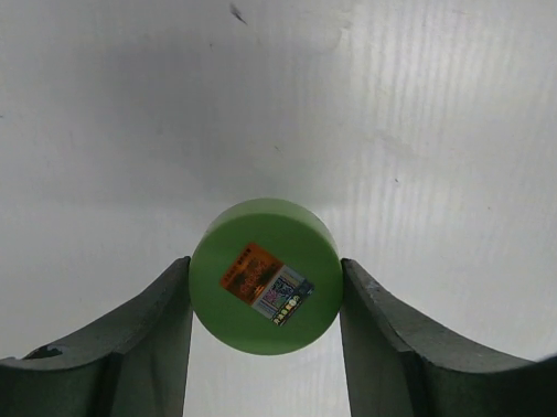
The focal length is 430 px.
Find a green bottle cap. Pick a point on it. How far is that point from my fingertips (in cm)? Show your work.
Where the fingertips would meet: pixel (268, 268), depth: about 14.9 cm
Green bottle cap: pixel (265, 277), depth: about 13.7 cm
Ahead = object depth - fingertip depth = 13.7 - 14.9 = -1.2 cm
Right of the fingertips: about -0.1 cm
Down from the fingertips: about 0.1 cm
Total distance = sqrt(ahead^2 + right^2 + down^2) = sqrt((-1.2)^2 + (-0.1)^2 + 0.1^2) = 1.2 cm
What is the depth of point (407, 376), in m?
0.065
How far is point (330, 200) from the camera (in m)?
0.175
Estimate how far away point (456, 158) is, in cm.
16.7
